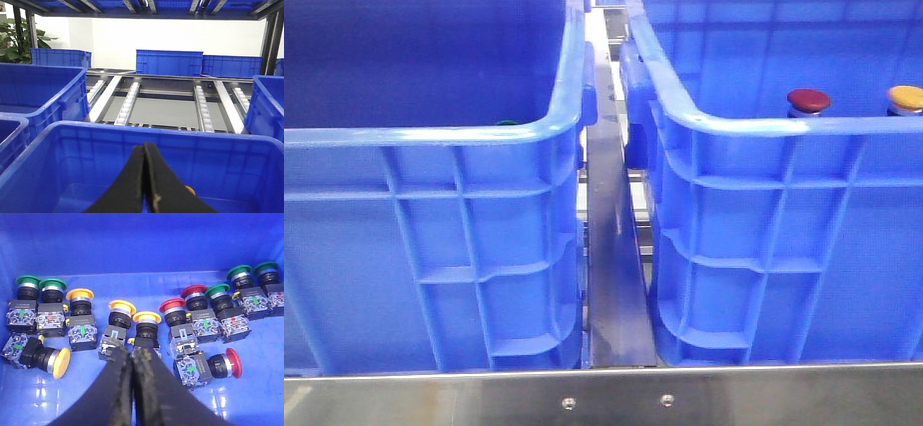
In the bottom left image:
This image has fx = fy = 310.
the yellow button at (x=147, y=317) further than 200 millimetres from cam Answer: yes
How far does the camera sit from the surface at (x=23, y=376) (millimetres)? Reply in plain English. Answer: In this image, the depth of the surface at (x=23, y=376) is roughly 386 millimetres.
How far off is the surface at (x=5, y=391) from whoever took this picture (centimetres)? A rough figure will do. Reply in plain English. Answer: The distance between the lens and the surface at (x=5, y=391) is 38 centimetres.
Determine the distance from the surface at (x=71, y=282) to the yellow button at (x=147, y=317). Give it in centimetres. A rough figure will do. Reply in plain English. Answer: The surface at (x=71, y=282) and the yellow button at (x=147, y=317) are 13 centimetres apart.
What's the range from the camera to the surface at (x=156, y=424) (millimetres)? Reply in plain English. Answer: The estimated depth of the surface at (x=156, y=424) from the camera is 69 millimetres.
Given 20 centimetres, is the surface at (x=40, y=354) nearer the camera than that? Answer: no
